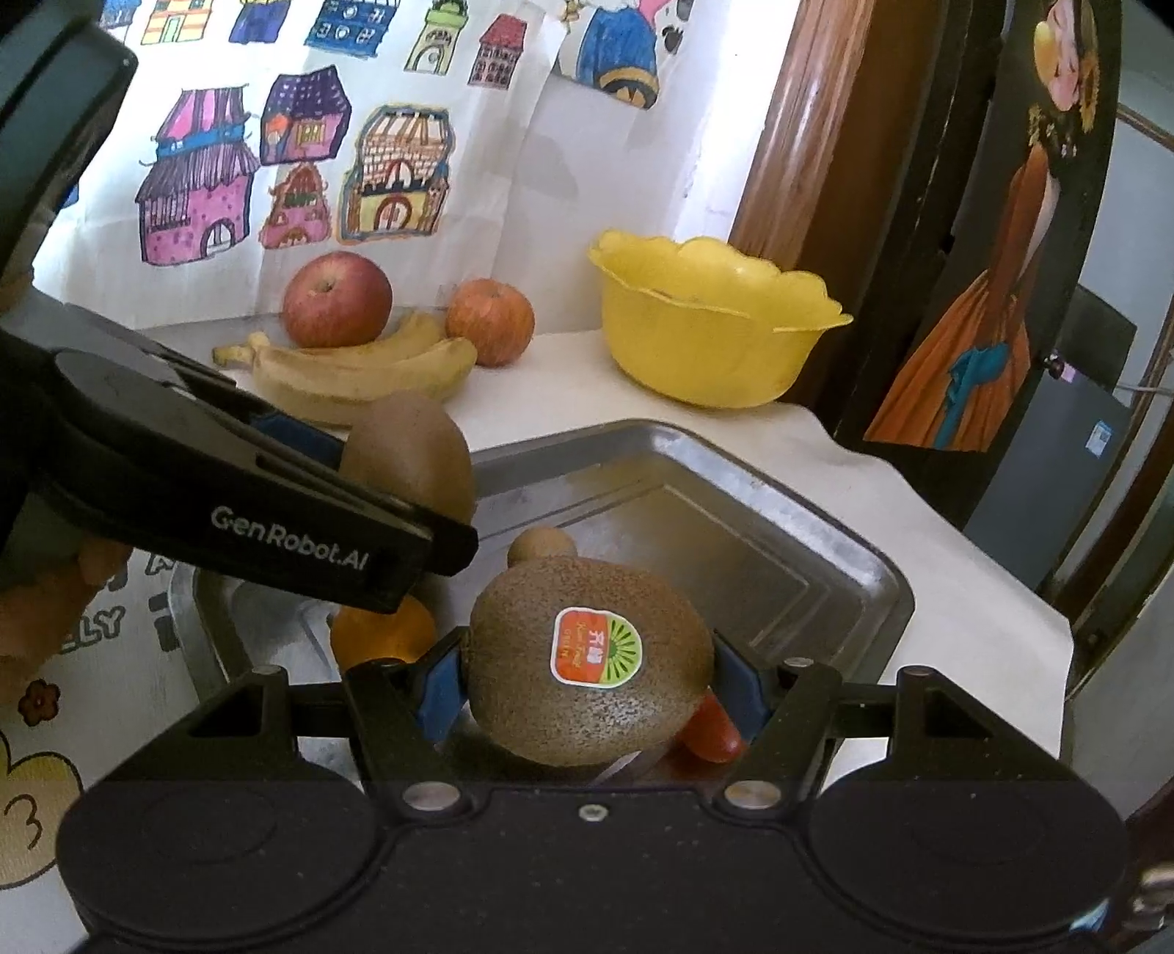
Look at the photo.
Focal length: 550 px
If the large red apple at 336,303 and the kiwi at 658,657 traded places, would the kiwi at 658,657 then be on the right or left of the large red apple at 336,303 in the photo?
Options: left | right
left
Does the large red apple at 336,303 fail to be farther from the camera than the kiwi at 658,657?
Options: no | yes
no
If sunlight bounced off a mirror at the kiwi at 658,657 and landed on the large red apple at 336,303, which way in the frame would the reflected light travel, left or right?
Options: right | left
left
Would a line sliding down from the top of the photo reach the large red apple at 336,303 before the kiwi at 658,657?
Options: no | yes
yes
If the metal tray at 780,577 gets towed away from the middle of the image, which side goes last, right or left?
Options: right | left
left
